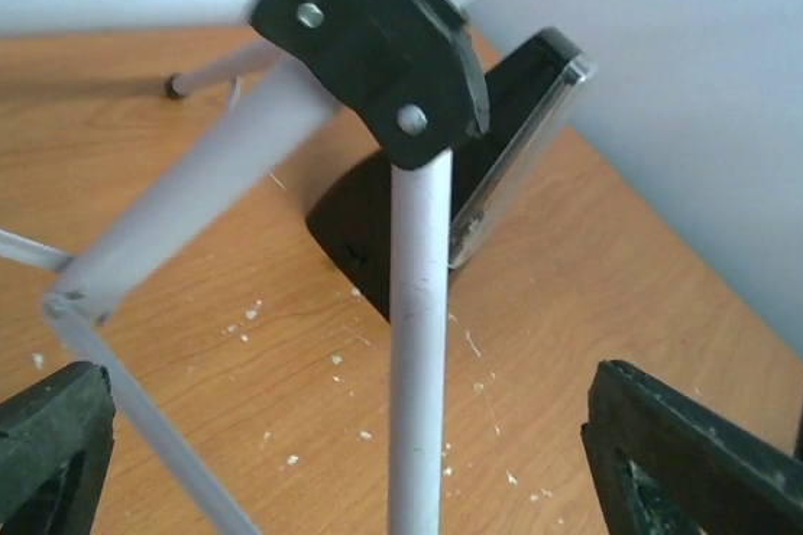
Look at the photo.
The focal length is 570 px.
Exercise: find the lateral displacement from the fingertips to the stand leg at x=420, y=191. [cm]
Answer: Right 1.7 centimetres.
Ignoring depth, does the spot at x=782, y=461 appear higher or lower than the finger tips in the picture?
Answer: Lower.
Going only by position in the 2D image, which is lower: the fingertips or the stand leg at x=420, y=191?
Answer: The fingertips.
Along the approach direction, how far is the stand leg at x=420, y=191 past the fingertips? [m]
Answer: 0.046 metres.
